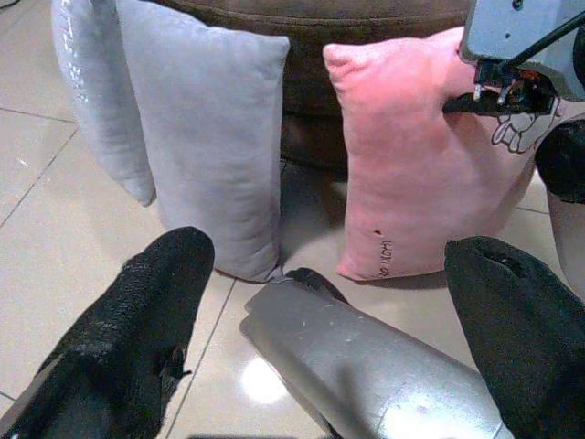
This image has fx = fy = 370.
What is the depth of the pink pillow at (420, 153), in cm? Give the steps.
True size ≈ 19.2 cm
Opposite edges: (349, 158), (534, 146)
Size in pixels = √((534 - 349)² + (158 - 146)²) = 185 px
Distance from the camera = focal length × true size / size in pixels = 370 × 19.2 / 185 = 38.4 cm
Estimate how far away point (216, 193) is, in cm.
50.2
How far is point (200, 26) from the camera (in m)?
0.397
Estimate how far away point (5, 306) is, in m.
0.675
